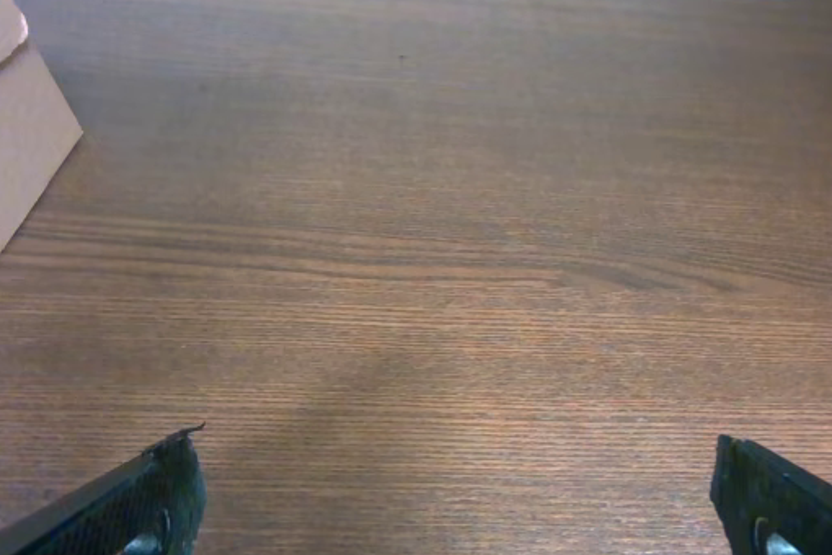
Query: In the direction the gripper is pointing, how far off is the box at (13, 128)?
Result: Approximately 184 millimeters
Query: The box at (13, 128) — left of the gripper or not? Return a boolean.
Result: True
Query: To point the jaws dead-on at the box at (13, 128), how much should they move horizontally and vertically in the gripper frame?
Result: Left: 218 millimeters; up: 29 millimeters
